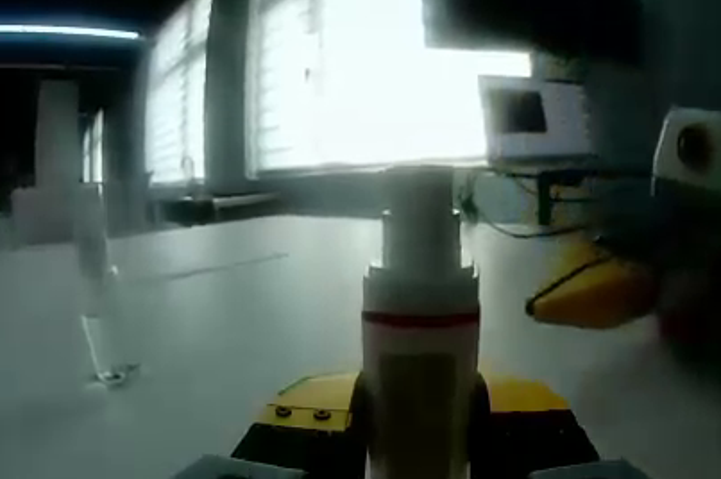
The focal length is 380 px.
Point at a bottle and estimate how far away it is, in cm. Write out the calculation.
Location: (421, 288)
Endpoints: (364, 344), (477, 346)
Span in the image = √((477 − 364)² + (346 − 344)²) = 113 px
Actual span ≈ 2.7 cm
Depth = focal length × actual span ÷ span in the image = 380 × 2.7 ÷ 113 = 9.1 cm
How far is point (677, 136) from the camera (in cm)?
18.2
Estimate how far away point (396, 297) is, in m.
0.08
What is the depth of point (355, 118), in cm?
172.3
